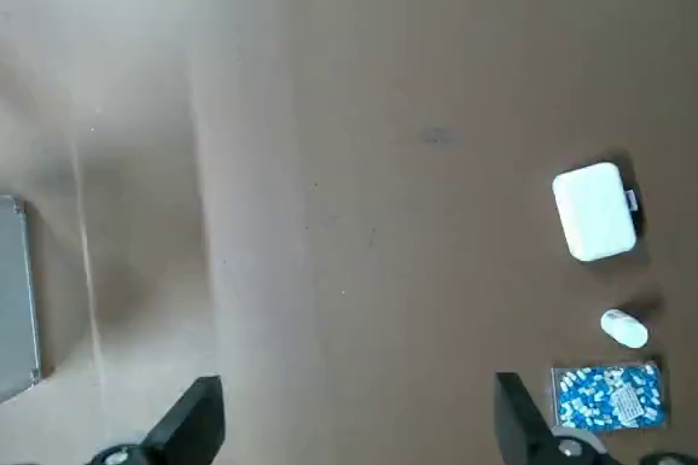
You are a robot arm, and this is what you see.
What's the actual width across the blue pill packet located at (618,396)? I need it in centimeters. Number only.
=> 8.1
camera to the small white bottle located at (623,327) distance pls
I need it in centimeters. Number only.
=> 53.6
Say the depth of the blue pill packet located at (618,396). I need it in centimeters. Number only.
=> 57.4
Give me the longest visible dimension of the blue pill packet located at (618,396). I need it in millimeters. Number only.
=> 133
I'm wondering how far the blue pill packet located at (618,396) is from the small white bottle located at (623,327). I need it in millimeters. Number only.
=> 103
